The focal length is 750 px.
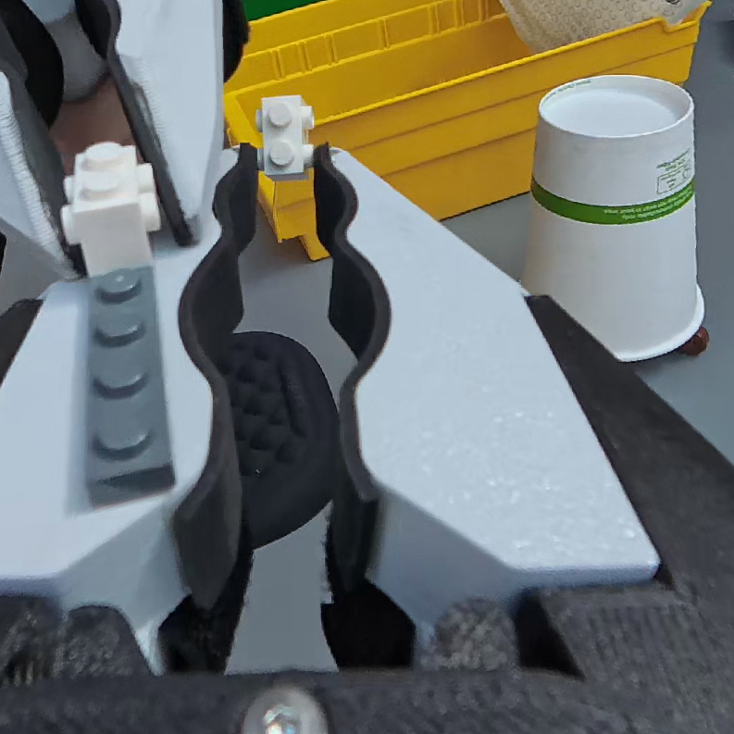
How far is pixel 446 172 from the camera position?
0.462 meters

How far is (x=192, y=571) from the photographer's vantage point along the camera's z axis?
0.255 ft

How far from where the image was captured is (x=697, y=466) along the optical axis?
0.080 metres

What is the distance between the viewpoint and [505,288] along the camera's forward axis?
98 mm

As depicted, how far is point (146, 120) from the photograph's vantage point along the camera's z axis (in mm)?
96

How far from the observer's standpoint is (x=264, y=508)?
332 mm
